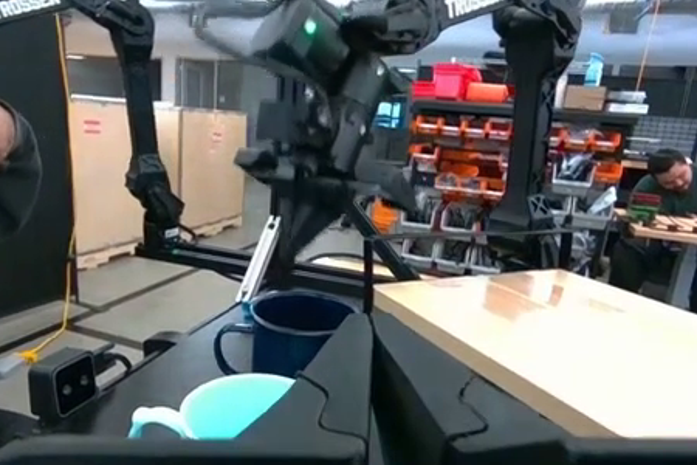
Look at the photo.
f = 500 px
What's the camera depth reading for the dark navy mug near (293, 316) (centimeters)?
48.1 centimetres
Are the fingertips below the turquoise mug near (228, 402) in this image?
no
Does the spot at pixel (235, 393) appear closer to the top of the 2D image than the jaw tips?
no
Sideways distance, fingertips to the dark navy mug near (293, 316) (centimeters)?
left 3.6 centimetres
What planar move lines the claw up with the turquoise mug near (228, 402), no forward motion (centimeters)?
left 6.7 centimetres, down 14.3 centimetres
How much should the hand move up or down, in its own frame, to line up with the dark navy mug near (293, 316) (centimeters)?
down 17.5 centimetres
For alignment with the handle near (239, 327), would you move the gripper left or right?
left
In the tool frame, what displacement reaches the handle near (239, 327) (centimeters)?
left 8.5 centimetres, down 17.7 centimetres, forward 31.3 centimetres
